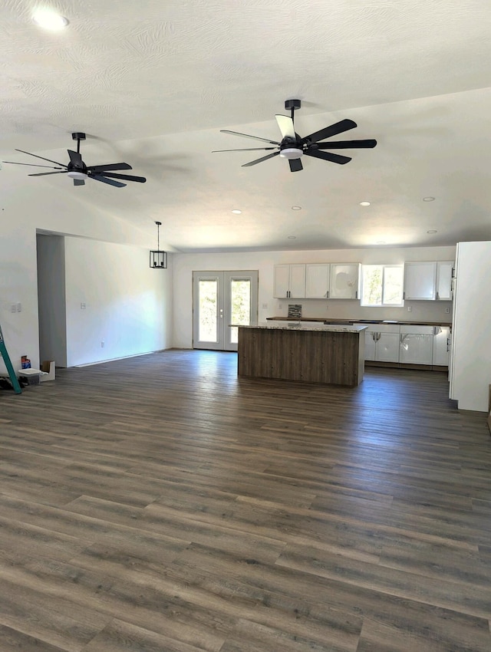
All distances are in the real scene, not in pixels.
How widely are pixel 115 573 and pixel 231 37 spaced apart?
3.45m

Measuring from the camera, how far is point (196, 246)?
430 inches

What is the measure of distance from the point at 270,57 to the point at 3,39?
1.93 meters

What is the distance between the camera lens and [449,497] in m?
3.15

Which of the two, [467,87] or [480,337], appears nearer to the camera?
[467,87]

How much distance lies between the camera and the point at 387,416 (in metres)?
5.30

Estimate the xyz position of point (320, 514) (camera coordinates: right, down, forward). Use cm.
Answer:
(49, 122, 288)

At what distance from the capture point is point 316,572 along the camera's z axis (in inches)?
89.6

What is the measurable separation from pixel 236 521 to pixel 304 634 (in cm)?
97

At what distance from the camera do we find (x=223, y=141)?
5918mm

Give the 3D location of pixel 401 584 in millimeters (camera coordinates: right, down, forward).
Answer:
(769, 1272, 2191)

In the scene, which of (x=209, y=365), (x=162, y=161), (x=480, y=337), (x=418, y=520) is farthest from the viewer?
(x=209, y=365)

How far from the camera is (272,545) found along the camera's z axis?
2.52 m

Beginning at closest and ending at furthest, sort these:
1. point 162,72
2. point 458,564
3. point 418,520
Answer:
point 458,564 → point 418,520 → point 162,72

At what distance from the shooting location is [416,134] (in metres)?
5.37

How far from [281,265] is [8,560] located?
862 centimetres

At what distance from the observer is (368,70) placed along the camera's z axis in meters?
3.68

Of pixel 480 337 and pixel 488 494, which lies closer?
pixel 488 494

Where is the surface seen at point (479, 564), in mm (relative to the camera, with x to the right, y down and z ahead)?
(1250, 1270, 2371)

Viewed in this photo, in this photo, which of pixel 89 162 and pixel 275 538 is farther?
pixel 89 162

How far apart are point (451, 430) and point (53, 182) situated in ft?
23.7

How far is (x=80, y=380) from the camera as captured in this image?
24.3ft

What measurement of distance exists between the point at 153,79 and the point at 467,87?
2.87m
